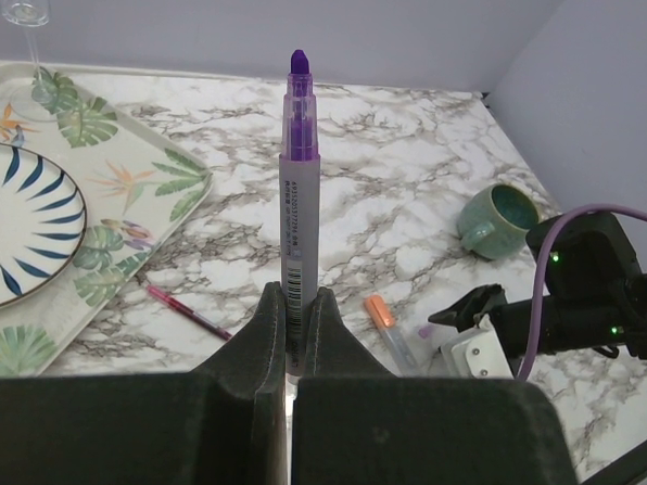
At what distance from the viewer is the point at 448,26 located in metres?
0.77

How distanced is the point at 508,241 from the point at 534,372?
0.18 meters

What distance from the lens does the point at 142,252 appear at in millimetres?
470

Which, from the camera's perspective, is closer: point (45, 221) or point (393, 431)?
point (393, 431)

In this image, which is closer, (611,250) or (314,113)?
(314,113)

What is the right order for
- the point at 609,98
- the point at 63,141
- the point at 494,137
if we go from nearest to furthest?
the point at 63,141 → the point at 609,98 → the point at 494,137

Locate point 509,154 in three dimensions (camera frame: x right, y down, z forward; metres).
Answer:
(0.376, -0.178, 0.854)

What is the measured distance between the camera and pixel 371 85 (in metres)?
0.82

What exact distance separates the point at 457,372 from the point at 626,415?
0.39m

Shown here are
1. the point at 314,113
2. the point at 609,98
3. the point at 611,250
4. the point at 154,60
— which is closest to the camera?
the point at 314,113

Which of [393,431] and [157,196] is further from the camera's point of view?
[157,196]

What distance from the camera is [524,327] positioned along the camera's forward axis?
0.41 m

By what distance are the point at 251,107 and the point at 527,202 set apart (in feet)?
1.48

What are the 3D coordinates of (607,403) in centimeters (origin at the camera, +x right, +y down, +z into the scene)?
(39.9, 22.6, 58.7)

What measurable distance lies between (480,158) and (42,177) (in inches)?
27.77

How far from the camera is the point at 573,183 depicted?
2.742ft

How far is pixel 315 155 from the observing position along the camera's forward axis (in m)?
0.11

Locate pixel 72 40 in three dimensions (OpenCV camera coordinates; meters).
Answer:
(-0.340, -0.273, 0.573)

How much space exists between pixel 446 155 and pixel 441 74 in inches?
8.34

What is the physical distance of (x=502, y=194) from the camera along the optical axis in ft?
2.15

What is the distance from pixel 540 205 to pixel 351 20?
478 millimetres

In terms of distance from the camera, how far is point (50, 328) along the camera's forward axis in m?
0.40

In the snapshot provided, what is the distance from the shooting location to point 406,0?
0.70 m
